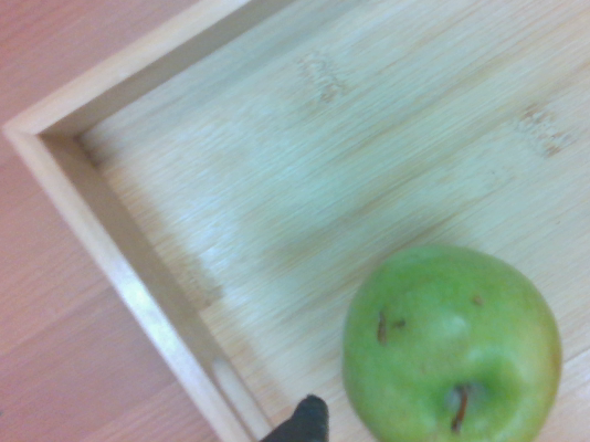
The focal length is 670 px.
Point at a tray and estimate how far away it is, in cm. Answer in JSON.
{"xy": [299, 166], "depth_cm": 23.4}
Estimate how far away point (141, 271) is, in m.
0.218
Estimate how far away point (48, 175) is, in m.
0.214
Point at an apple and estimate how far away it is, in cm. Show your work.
Pixel: (452, 344)
Endpoints: (344, 343), (560, 343)
Size in pixels = 560 - 344 = 216 px
Actual size ≈ 5.9 cm
Distance from the camera = focal length × actual size / size in pixels = 670 × 5.9 / 216 = 18.3 cm
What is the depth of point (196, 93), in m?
0.233
